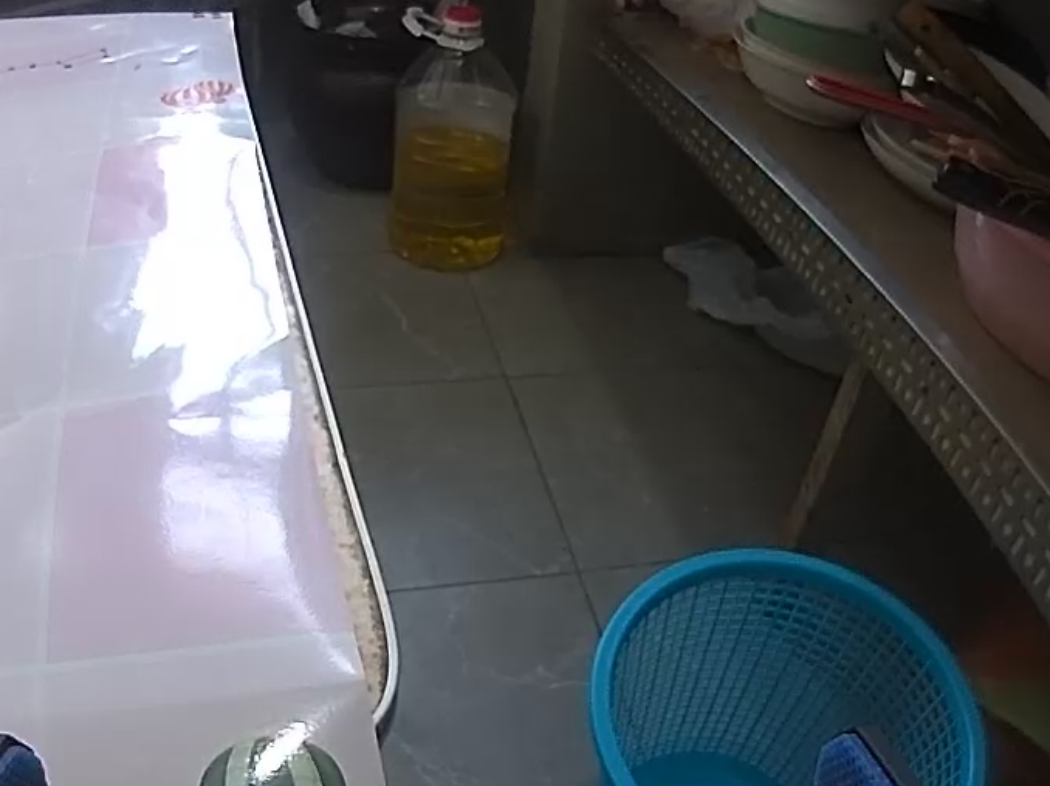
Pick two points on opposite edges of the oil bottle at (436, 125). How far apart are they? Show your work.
Real span ≈ 14.8 cm
Edges: (395, 122), (509, 131)
Apparent span = √((509 − 395)² + (131 − 122)²) = 114 px
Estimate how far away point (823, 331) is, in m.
1.064
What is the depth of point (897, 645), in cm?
56.9
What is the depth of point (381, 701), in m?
0.210
